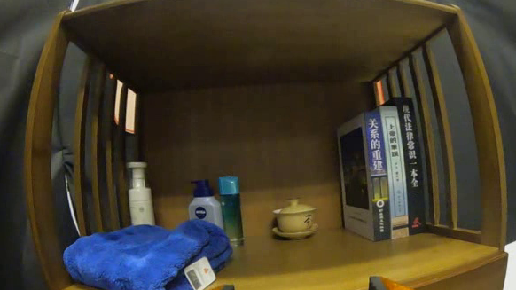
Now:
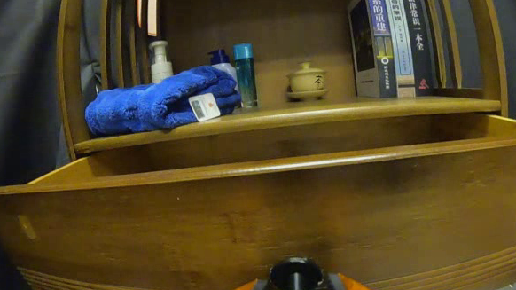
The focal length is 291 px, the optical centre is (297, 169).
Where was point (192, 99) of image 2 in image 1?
[188, 269]
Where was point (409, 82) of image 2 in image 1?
[403, 222]
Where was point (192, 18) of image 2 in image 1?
[173, 128]
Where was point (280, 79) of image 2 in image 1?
[266, 212]
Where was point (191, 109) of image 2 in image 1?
[187, 281]
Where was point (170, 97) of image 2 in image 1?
[167, 278]
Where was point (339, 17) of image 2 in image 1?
[327, 139]
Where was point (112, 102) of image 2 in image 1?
[96, 262]
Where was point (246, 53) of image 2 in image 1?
[232, 188]
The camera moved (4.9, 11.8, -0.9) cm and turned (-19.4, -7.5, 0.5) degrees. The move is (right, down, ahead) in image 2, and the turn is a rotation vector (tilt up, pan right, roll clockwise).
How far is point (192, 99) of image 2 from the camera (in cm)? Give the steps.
Match in image 1: (188, 269)
Lens distortion: too large to triangulate
Estimated depth ≈ 32.5 cm
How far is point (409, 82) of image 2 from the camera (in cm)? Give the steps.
Match in image 1: (403, 222)
Lens distortion: too large to triangulate
Estimated depth ≈ 46.2 cm
